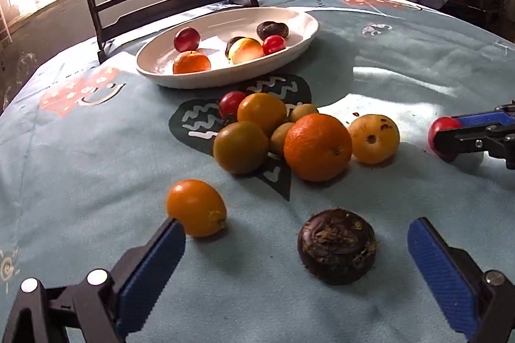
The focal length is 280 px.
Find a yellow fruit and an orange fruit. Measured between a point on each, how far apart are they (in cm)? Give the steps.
Yellow fruit: pixel (241, 143), depth ≈ 18.8 cm
Orange fruit: pixel (317, 149), depth ≈ 17.2 cm
Offset across the image ≈ 5.0 cm
Depth offset = 18.8 - 17.2 = 1.6 cm
Distance = √(offset across the image² + depth offset²) = √(5.0² + 1.6²) = 5.2 cm
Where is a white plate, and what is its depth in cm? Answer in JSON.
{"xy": [218, 26], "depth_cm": 44.3}
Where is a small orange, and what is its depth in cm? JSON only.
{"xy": [190, 61], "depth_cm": 27.6}
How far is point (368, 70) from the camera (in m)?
0.30
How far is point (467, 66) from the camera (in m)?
0.29
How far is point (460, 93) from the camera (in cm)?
26.5
